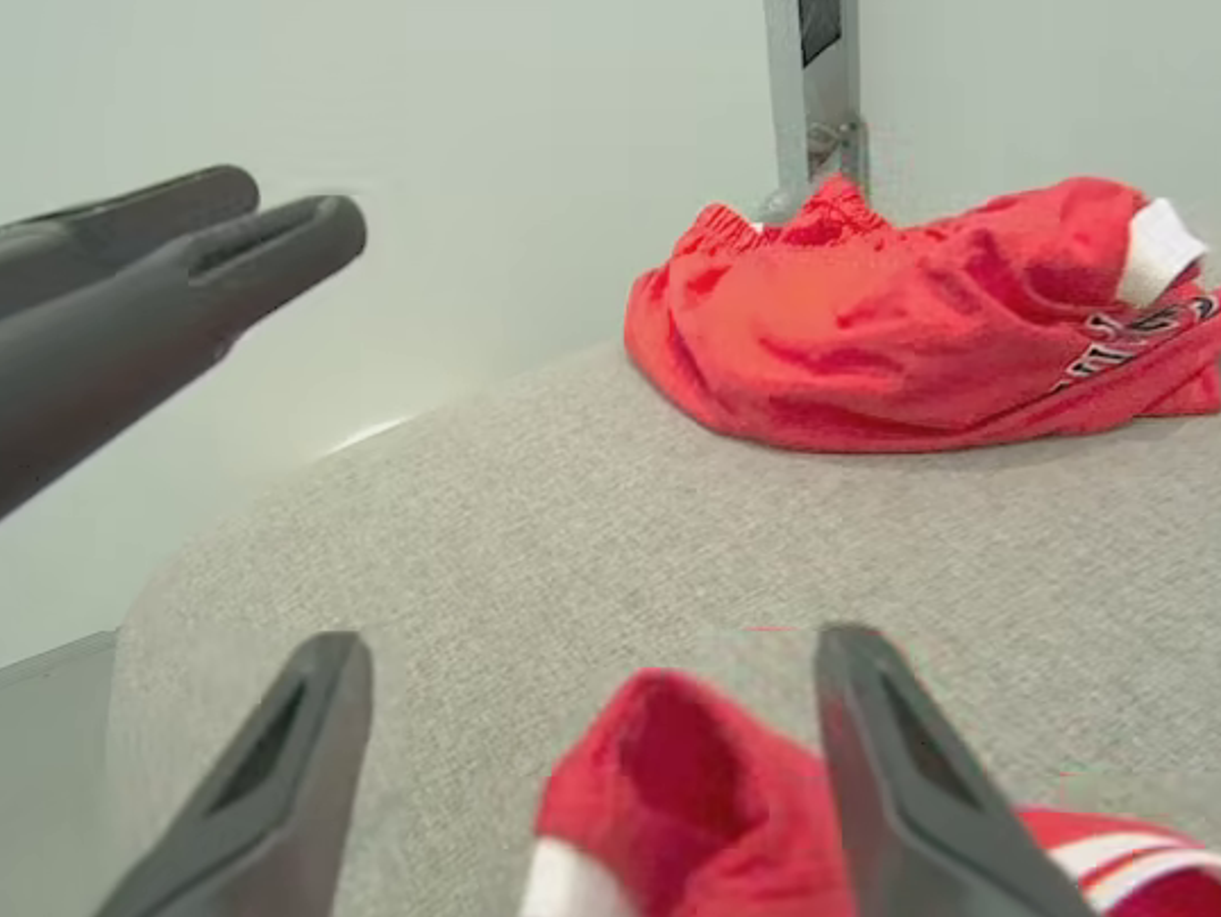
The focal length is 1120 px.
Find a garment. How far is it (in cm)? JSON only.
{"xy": [1011, 323], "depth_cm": 30.6}
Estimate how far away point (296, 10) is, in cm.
71.5
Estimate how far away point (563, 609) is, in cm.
32.4
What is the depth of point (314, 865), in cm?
9.0
